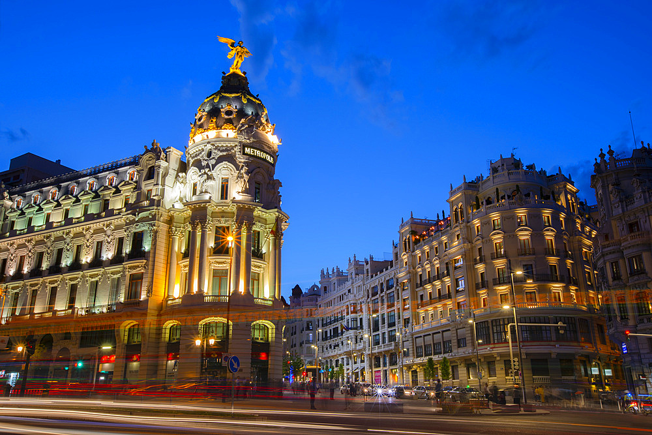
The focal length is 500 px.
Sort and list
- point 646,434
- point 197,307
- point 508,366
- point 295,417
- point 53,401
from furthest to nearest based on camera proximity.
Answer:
point 508,366 > point 197,307 > point 53,401 > point 295,417 > point 646,434

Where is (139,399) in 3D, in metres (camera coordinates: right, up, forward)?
(-12.50, -12.22, 33.53)

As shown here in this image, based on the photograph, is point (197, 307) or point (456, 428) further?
point (197, 307)

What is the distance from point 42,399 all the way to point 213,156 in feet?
87.6

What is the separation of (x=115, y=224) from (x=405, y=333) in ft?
141

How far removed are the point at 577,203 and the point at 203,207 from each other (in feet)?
149

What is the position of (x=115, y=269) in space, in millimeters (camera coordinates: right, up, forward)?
(-21465, -5325, 50969)

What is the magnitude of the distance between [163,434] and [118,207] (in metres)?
45.2

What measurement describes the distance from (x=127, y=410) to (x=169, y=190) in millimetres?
33356

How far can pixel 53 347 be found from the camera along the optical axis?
2018 inches

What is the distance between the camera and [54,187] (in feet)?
202

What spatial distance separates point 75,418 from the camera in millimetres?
18750

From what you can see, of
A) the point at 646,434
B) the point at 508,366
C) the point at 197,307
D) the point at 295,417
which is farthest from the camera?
the point at 508,366

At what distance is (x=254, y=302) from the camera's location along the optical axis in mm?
46625

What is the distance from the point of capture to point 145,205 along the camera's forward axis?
167 feet

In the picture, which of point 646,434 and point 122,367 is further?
point 122,367

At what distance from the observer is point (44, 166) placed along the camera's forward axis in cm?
7219

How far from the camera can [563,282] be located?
5447 centimetres

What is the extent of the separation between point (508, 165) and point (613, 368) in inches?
1039

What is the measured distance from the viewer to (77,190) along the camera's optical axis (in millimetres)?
59844

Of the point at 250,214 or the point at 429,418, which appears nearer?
the point at 429,418

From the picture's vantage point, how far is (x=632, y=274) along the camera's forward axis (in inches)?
1745

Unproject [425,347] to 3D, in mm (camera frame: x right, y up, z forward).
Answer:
(13517, -17638, 67875)
